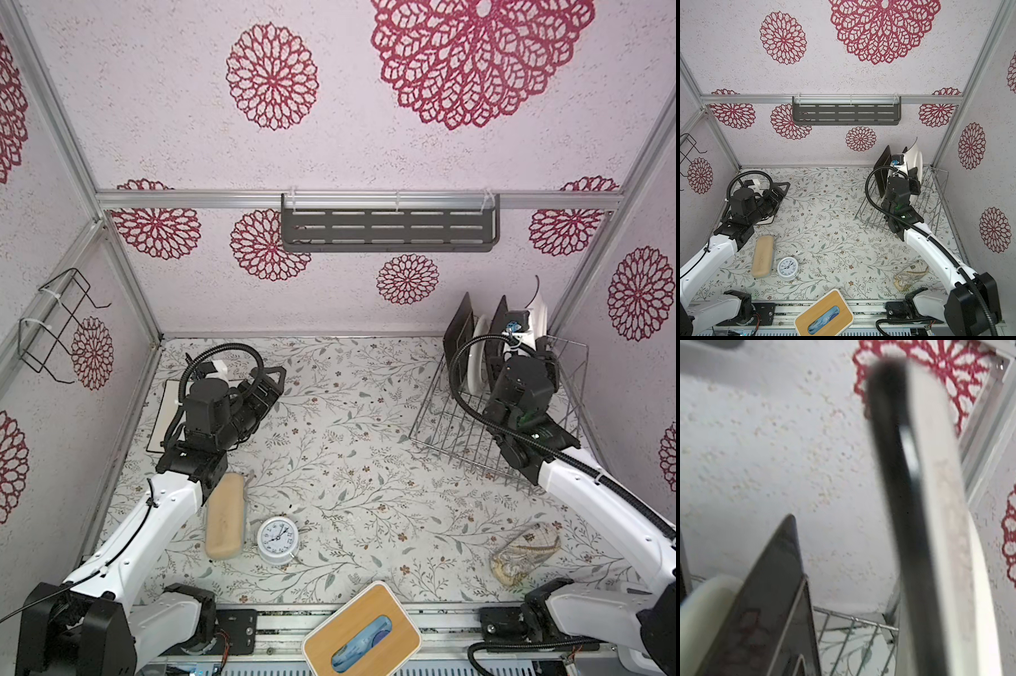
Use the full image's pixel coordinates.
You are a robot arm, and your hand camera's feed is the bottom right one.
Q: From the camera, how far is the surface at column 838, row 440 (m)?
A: 0.52
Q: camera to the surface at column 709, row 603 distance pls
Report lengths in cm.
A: 33
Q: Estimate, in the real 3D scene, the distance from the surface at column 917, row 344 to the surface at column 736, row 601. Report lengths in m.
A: 0.32
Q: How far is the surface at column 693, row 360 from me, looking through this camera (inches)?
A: 17
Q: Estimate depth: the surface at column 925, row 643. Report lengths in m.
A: 0.06
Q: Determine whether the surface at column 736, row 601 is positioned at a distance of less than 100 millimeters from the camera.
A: No.
